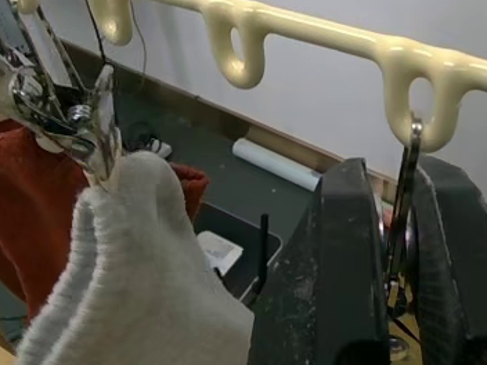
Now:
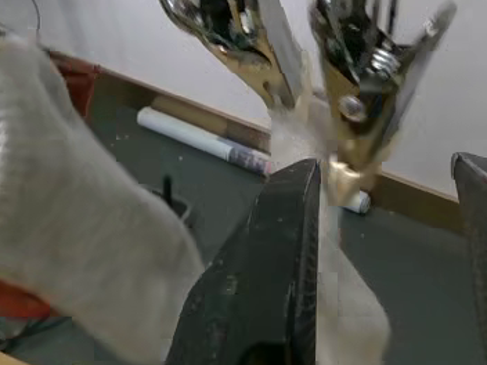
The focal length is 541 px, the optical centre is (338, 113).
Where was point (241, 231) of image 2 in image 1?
on the gripper
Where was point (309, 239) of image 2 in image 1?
on the gripper
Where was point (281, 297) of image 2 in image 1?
on the gripper
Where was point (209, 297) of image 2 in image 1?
on the gripper
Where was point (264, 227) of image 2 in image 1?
on the gripper
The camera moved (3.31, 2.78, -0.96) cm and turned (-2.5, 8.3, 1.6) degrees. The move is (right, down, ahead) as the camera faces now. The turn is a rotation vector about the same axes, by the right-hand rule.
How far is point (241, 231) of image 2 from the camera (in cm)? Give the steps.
Match in image 1: it moves with the camera, so can't triangulate
Depth ≈ 7.7 cm
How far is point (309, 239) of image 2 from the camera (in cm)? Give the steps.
Match in image 1: it moves with the camera, so can't triangulate
Depth ≈ 7.5 cm
